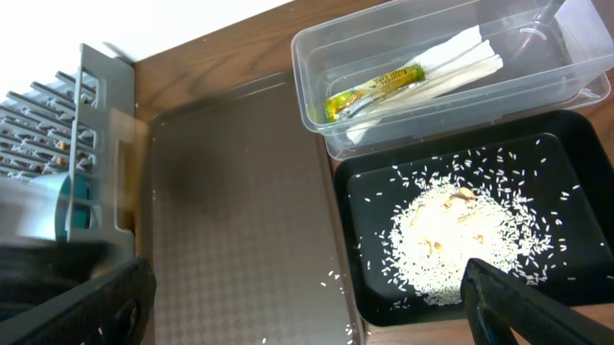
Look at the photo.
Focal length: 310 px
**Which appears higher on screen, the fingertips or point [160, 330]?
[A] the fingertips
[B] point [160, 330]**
A

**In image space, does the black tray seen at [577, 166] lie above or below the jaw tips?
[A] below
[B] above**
B

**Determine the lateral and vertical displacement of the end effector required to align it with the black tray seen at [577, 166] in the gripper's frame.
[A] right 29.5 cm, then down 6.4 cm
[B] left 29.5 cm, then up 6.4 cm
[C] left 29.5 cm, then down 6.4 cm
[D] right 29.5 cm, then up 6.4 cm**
A

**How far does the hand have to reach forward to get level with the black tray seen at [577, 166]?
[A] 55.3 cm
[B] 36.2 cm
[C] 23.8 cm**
C

